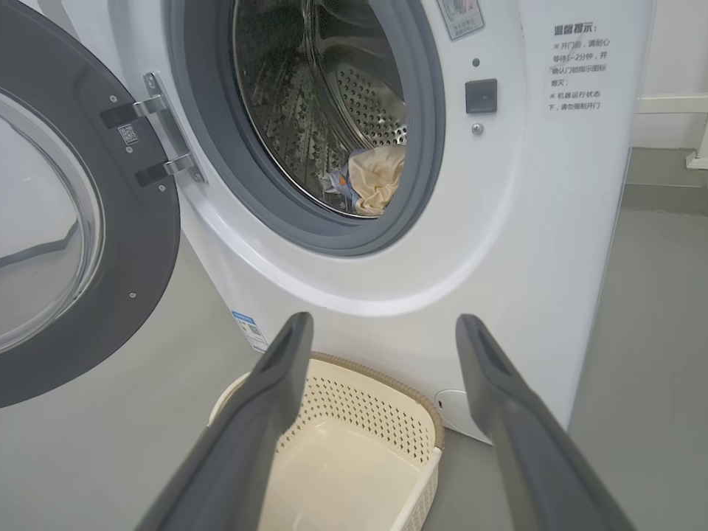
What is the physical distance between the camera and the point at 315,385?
0.538m

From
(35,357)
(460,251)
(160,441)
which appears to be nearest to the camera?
(460,251)

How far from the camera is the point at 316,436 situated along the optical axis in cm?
55.8

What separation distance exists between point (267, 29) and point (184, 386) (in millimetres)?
638

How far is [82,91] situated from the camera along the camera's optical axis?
14.94 inches

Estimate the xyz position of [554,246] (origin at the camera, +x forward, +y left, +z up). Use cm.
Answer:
(25.5, -14.6, 1.4)

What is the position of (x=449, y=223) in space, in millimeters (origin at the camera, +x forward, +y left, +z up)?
(318, -85, 38)

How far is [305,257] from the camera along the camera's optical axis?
0.468 meters

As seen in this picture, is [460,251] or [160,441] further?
[160,441]

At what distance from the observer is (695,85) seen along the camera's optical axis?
68.5 cm

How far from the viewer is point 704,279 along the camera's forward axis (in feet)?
1.938

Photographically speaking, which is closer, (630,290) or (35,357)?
(35,357)

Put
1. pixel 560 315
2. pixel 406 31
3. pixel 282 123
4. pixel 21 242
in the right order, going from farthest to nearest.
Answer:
pixel 282 123, pixel 21 242, pixel 560 315, pixel 406 31

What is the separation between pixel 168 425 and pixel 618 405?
71.4cm

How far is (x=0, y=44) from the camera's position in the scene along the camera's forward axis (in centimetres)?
32.8

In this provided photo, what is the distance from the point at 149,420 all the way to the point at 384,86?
0.718 meters

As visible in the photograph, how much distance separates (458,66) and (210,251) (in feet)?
1.503

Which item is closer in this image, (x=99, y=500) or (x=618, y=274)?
(x=99, y=500)

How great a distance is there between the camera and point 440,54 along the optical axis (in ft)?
0.791

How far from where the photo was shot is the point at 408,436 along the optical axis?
0.469m

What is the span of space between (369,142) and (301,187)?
19.4 centimetres

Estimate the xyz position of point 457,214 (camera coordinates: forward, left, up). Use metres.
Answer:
(0.307, -0.089, 0.044)

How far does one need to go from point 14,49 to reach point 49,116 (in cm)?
6.4
